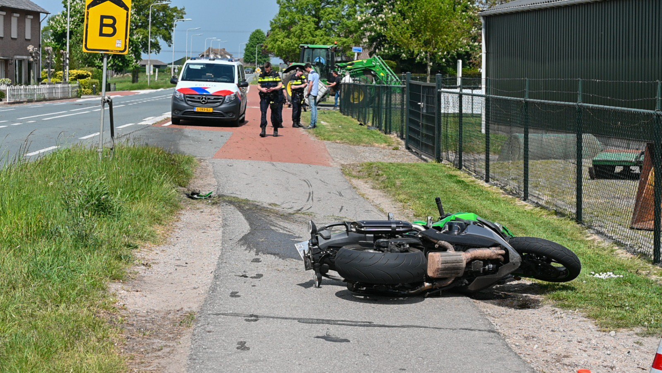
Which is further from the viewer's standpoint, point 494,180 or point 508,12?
point 508,12

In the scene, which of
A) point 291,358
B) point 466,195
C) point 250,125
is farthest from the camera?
point 250,125

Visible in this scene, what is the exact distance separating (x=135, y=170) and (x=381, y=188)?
4885 millimetres

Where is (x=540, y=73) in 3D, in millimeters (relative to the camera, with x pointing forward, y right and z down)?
(25562, 7062, -3792)

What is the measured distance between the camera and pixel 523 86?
2667cm

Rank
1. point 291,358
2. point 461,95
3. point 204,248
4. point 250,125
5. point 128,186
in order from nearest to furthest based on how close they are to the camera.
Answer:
point 291,358 < point 204,248 < point 128,186 < point 461,95 < point 250,125

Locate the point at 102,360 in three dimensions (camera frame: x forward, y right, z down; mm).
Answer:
(4297, -1290, 981)

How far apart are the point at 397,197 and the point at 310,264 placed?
20.4 feet

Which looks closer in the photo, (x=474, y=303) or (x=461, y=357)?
(x=461, y=357)

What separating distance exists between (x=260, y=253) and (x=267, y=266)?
1.73 feet

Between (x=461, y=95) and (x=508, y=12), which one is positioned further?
(x=508, y=12)

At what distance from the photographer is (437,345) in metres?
4.95

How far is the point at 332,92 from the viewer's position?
38.3 meters

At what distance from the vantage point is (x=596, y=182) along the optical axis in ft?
31.5

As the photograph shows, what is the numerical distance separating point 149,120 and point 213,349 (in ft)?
69.2

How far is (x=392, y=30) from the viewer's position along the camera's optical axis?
53.7 metres

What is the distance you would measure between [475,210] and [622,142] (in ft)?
7.54

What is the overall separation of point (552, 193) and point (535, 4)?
1564cm

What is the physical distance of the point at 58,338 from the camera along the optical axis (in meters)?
4.54

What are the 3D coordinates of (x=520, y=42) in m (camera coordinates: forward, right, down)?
(26.78, 6.67, -5.05)

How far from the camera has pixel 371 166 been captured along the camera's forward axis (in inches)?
618

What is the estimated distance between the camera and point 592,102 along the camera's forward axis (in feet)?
70.5

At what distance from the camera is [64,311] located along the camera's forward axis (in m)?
5.05
